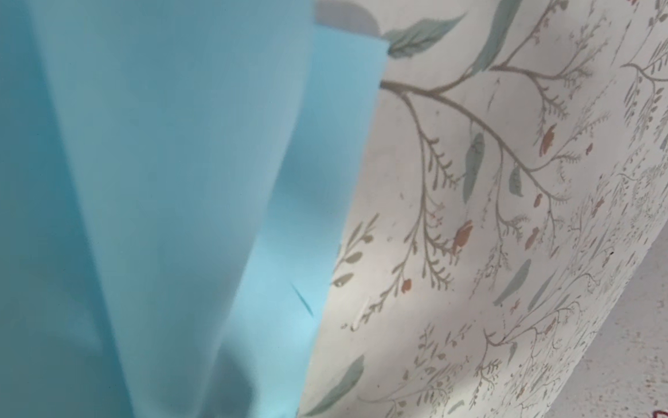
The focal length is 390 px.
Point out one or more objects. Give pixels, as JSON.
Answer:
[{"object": "paper", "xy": [170, 156]}]

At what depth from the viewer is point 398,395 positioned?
0.174 m

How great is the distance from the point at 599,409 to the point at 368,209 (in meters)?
0.681

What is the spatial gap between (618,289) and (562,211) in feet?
1.244

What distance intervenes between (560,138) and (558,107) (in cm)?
2.1

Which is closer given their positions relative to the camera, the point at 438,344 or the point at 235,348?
the point at 235,348

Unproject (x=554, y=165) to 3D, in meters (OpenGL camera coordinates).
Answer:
(0.090, 0.017, -0.195)

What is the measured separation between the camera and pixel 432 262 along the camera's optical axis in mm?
145

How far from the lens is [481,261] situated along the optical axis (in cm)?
17.9

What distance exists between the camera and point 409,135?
0.105 metres

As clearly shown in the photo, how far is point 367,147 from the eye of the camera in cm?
9.4

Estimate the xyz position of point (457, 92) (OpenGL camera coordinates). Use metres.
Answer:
(0.030, 0.028, -0.114)

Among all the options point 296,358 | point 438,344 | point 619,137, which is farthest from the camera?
point 619,137

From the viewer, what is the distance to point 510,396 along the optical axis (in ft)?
1.191

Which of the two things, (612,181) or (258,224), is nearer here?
(258,224)

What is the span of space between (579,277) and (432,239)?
256 mm

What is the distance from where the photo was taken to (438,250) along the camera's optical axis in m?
0.144

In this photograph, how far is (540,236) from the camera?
0.226 metres
